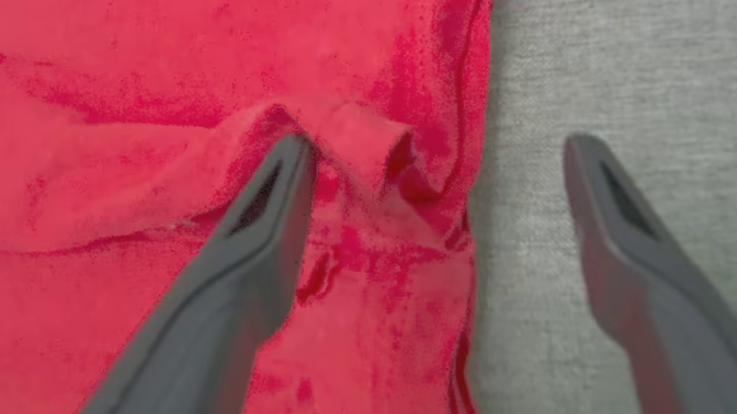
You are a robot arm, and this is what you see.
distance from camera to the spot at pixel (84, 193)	165 mm
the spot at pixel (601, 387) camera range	134 mm
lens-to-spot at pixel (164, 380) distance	71 mm
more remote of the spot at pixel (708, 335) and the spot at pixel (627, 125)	the spot at pixel (627, 125)
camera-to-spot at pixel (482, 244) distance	144 mm
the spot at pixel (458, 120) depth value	140 mm
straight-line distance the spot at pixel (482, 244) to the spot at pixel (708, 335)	77 mm
